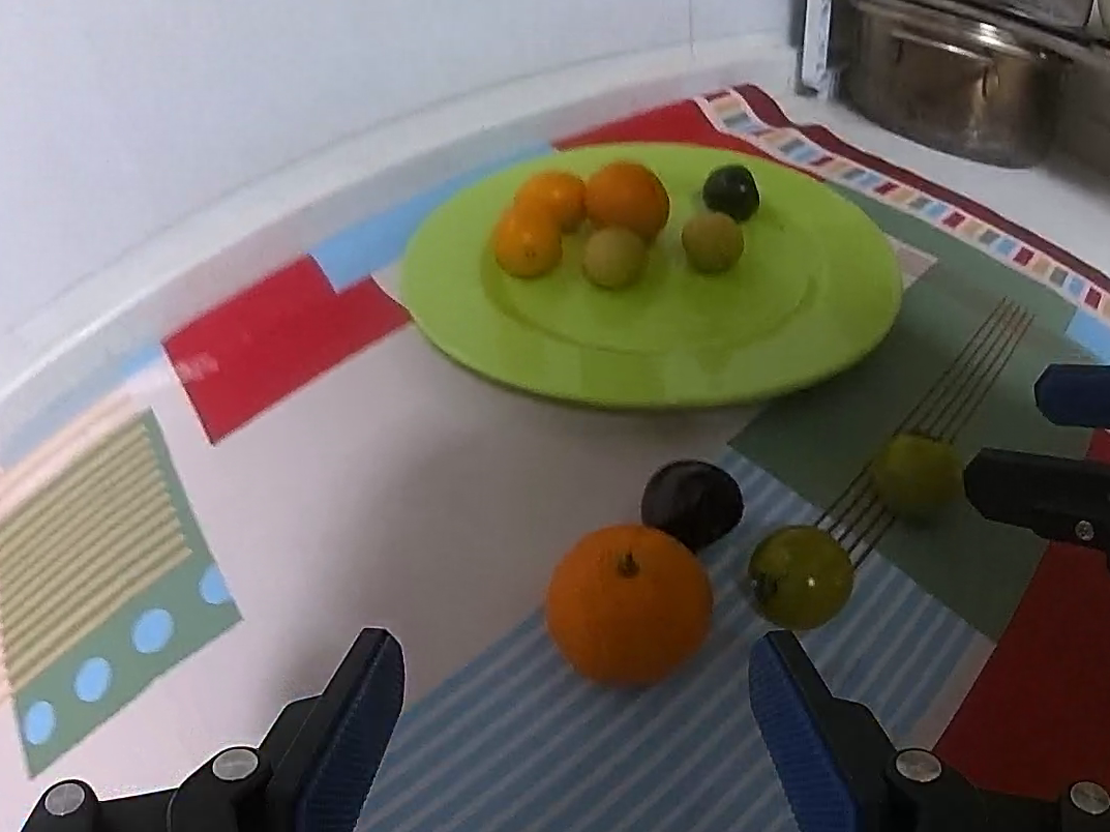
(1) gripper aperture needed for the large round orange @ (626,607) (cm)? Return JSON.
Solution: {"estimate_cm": 3.8}
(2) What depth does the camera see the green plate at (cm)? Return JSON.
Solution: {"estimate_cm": 24.4}
